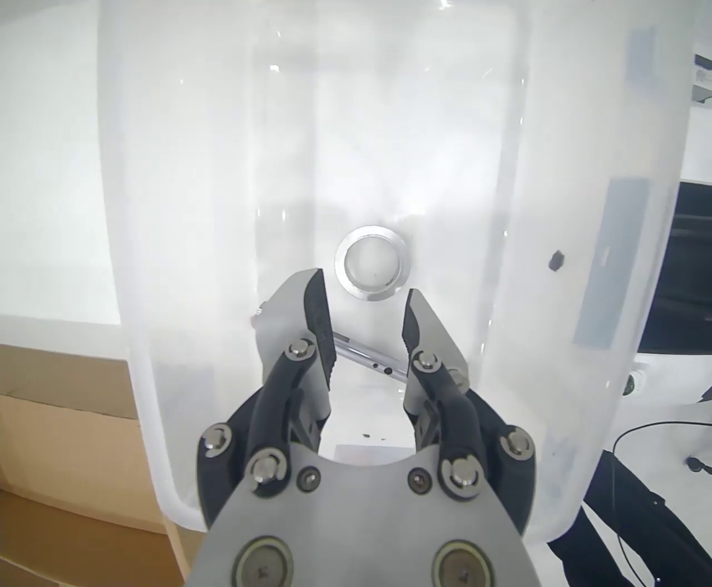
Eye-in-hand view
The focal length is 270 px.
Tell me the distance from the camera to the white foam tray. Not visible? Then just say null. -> null
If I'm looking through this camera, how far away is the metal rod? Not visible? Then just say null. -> Approximately 19.9 cm.
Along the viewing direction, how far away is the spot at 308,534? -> Approximately 5.1 cm.
